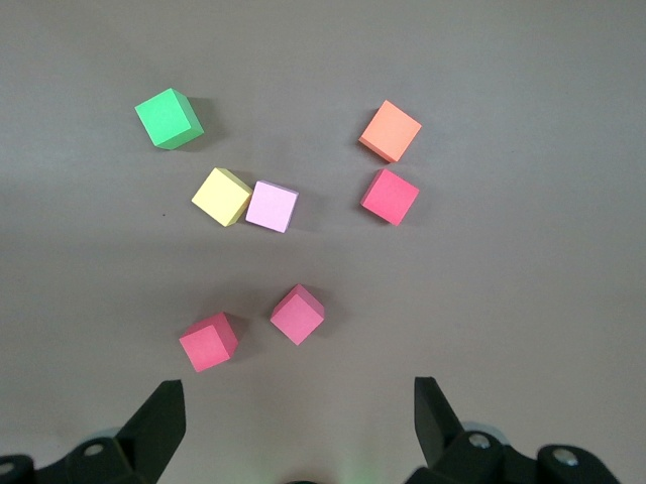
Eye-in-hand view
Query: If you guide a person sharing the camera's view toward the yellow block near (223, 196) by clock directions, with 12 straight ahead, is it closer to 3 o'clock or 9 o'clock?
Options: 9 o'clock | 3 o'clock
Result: 9 o'clock
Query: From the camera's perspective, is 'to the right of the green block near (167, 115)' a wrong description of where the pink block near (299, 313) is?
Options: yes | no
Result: no
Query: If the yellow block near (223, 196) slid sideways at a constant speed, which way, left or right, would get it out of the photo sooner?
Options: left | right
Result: left
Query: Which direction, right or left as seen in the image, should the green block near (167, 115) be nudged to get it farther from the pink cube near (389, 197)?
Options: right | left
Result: left
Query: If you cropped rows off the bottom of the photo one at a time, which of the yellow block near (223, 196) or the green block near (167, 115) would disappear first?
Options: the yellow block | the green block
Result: the yellow block
